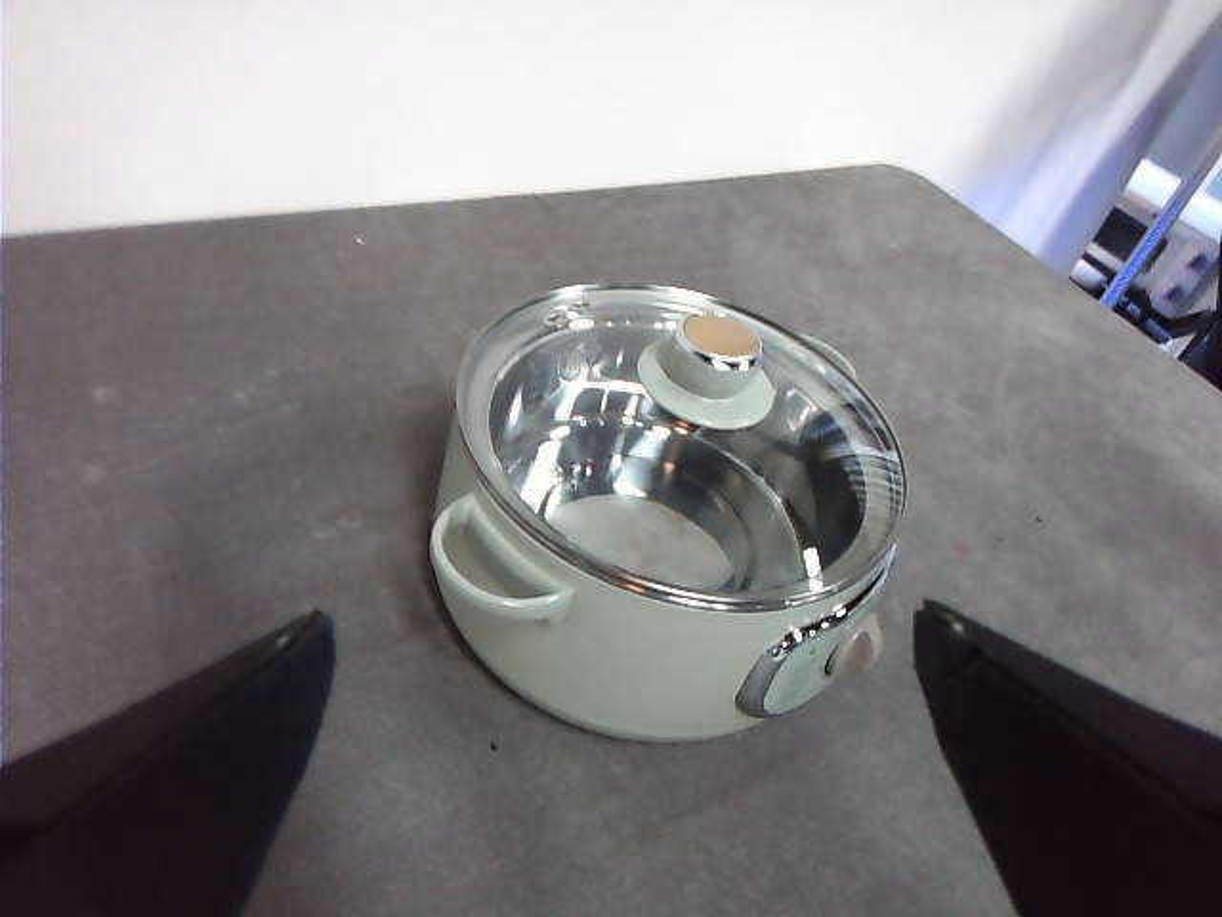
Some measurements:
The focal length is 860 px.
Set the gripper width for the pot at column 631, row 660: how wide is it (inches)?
Approximately 9.0 in.
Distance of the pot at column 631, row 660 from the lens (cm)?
Approximately 39.5 cm.
